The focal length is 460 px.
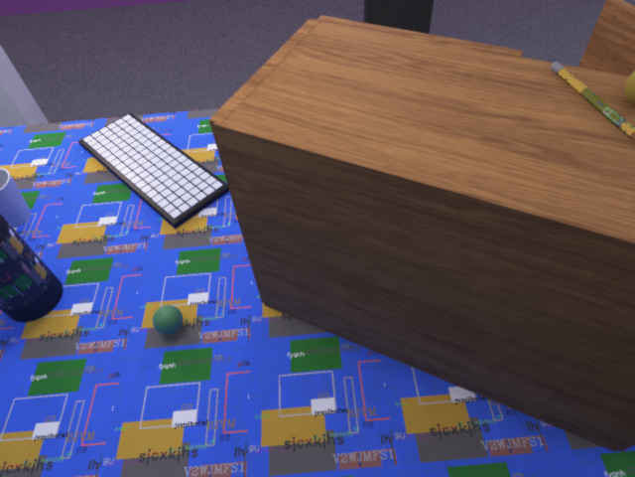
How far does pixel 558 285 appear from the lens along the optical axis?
0.393 meters

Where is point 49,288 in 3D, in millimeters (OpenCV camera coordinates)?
(-417, 78, 709)

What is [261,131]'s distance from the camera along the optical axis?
432 millimetres

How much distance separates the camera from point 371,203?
0.423 meters

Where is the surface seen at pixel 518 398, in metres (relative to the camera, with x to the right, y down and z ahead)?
(0.249, 0.198, 0.565)

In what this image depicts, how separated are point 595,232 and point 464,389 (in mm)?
343

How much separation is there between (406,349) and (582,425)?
0.221m

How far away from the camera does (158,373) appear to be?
64.9cm

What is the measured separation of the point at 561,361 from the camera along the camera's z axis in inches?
18.47

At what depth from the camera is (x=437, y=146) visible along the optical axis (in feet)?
1.327

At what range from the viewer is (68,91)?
2.514 meters

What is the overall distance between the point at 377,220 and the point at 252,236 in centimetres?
19.1

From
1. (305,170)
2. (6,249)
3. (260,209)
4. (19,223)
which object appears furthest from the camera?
(19,223)

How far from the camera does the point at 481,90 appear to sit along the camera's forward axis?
0.453 meters

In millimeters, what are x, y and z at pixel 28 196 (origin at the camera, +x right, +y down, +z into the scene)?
(-566, -83, 895)

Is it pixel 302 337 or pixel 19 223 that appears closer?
pixel 302 337

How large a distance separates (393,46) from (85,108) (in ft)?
7.680

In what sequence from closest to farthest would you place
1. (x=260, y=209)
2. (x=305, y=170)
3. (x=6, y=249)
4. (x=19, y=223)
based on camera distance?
(x=305, y=170), (x=260, y=209), (x=6, y=249), (x=19, y=223)

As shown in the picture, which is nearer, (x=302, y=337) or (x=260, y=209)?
(x=260, y=209)

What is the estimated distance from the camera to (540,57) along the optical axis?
2470mm

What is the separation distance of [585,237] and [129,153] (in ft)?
2.785

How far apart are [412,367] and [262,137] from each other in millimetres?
388

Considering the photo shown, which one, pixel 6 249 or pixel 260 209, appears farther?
pixel 6 249
